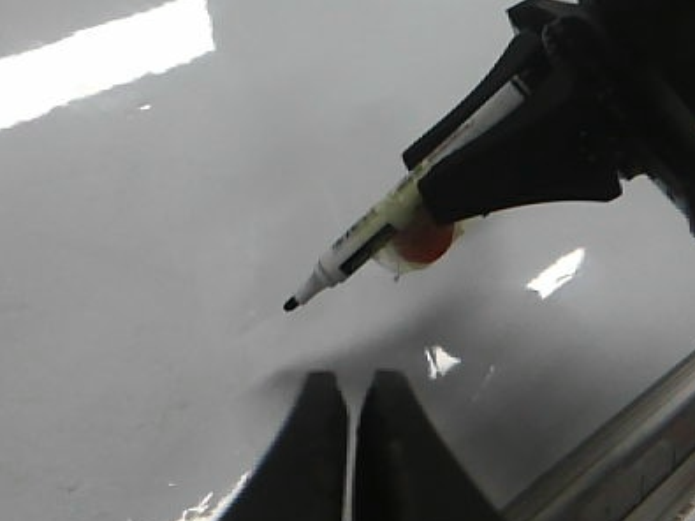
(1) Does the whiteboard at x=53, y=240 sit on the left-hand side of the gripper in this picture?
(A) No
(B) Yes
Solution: (B) Yes
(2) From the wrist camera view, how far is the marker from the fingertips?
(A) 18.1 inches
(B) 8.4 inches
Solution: (B) 8.4 inches
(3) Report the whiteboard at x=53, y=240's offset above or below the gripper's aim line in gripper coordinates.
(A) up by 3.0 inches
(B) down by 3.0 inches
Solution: (B) down by 3.0 inches
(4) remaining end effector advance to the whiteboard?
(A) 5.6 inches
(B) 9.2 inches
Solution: (B) 9.2 inches
